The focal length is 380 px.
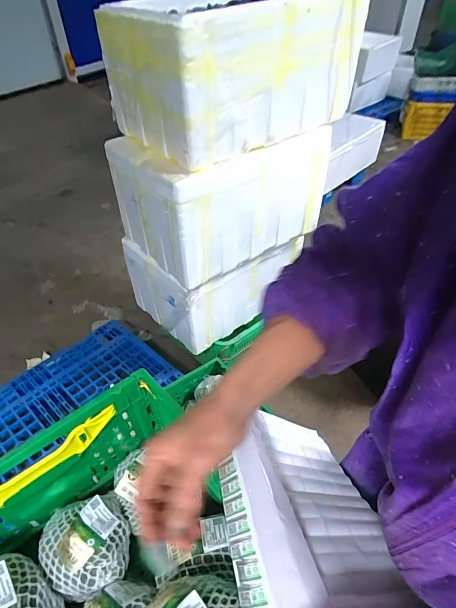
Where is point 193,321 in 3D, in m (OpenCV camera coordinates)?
(-0.132, 0.080, 1.385)

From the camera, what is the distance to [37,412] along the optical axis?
60.47 inches

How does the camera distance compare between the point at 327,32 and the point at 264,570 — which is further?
the point at 327,32

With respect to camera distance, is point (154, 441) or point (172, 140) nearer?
point (154, 441)

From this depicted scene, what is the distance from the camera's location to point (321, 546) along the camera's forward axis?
1.155ft

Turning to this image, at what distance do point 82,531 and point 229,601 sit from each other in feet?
0.706

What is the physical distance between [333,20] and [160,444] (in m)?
1.288

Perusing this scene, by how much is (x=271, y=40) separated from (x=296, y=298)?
0.960m

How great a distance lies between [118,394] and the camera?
0.513 metres

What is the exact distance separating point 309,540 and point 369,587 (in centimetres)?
6.5

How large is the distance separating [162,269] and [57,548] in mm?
1057

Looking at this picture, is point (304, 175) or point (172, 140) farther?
point (304, 175)

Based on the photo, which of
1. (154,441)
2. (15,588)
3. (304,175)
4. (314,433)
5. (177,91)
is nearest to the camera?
(154,441)

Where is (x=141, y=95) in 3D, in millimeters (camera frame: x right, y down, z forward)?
(-265, -595, 1239)

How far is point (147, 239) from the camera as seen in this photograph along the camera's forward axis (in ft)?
4.605

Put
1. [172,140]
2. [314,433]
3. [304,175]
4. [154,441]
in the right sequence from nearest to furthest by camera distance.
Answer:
[154,441], [314,433], [172,140], [304,175]

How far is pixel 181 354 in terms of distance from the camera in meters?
1.883

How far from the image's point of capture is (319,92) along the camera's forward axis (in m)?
1.288

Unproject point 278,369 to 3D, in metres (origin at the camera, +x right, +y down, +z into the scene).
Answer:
(0.044, 0.063, 0.342)

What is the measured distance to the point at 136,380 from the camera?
1.728 feet

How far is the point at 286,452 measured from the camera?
1.549 ft

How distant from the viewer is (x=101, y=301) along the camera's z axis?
2187 mm

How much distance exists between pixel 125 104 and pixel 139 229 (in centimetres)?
37.1
